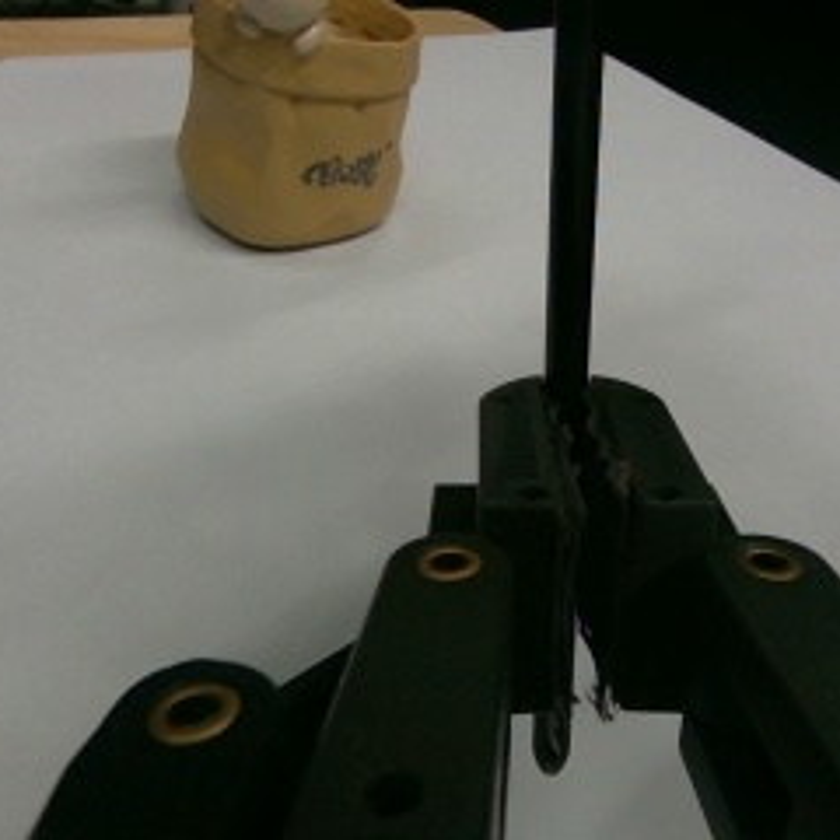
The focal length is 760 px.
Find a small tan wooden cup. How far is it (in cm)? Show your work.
Position in the image: (295, 117)
Endpoints: (183, 124), (400, 124)
Apparent span = 400 − 183 = 217 px
Real span ≈ 7.6 cm
Distance = focal length × real span ÷ apparent span = 760 × 7.6 ÷ 217 = 26.6 cm
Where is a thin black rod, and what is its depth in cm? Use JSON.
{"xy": [579, 50], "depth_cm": 9.3}
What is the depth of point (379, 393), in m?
0.239
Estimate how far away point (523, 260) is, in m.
0.322
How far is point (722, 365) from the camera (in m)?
0.300
